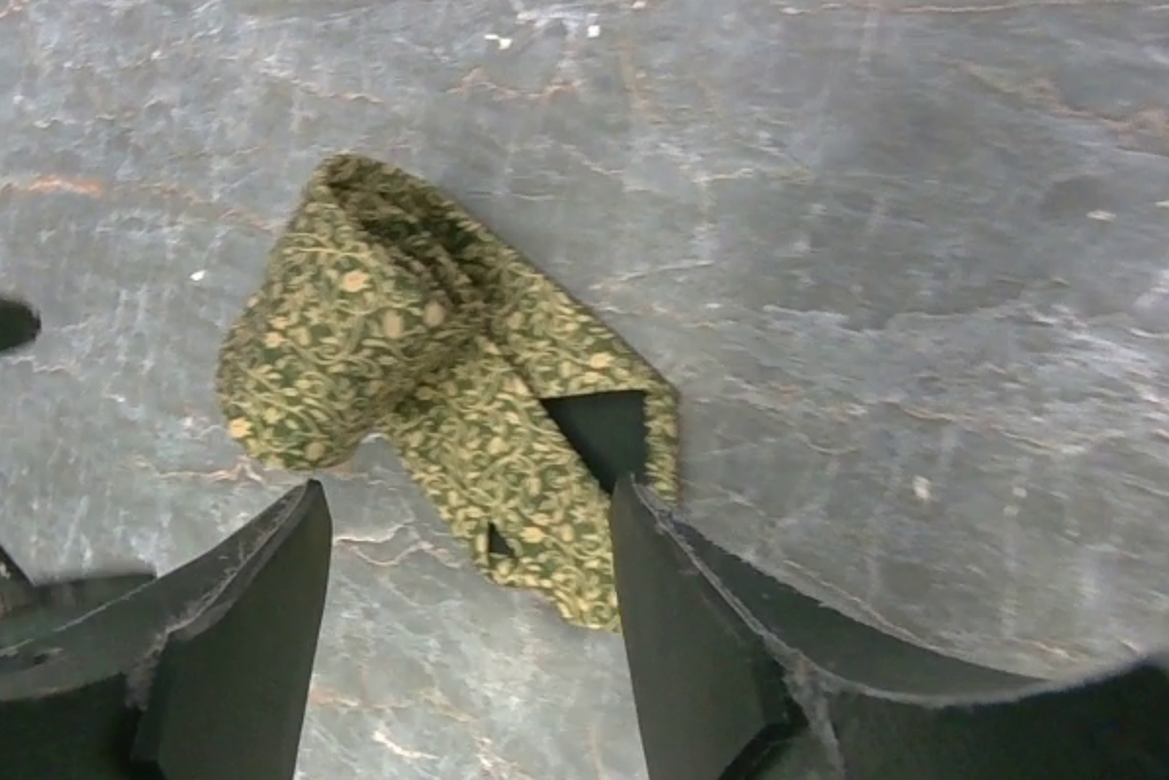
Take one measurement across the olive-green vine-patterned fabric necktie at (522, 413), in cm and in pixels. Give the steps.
Physical size ≈ 12.6 cm
Edges: (265, 280), (673, 492)
Size in pixels = √((673 - 265)² + (492 - 280)²) = 460 px
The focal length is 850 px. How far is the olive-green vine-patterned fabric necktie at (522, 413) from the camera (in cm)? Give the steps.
Depth = focal length · physical size / size in pixels = 850 · 12.6 / 460 = 23.3 cm
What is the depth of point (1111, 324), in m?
0.19
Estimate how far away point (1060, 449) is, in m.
0.20
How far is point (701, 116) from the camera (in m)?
0.24
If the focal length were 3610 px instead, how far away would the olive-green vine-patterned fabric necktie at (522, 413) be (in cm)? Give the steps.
Depth = focal length · physical size / size in pixels = 3610 · 12.6 / 460 = 98.9 cm
